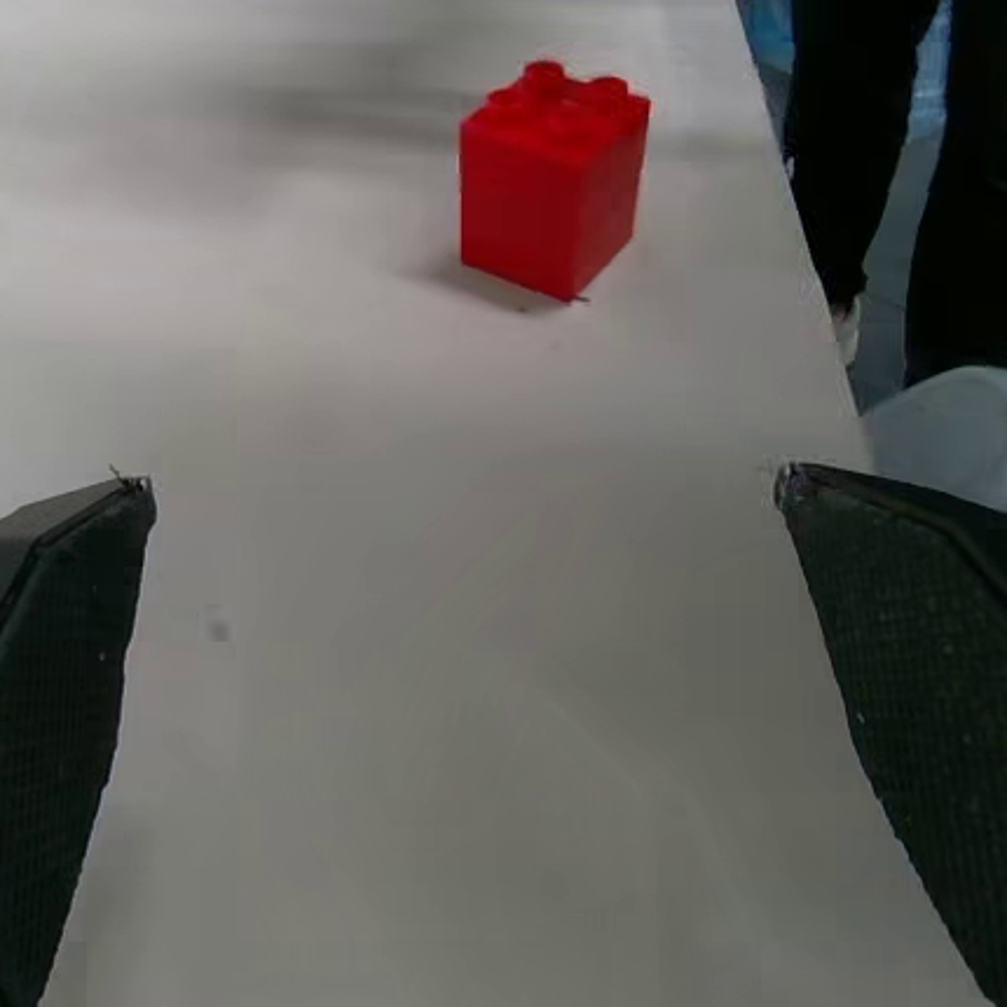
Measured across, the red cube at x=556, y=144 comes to 4.1 cm.
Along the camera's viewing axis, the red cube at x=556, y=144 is 20.0 cm out.
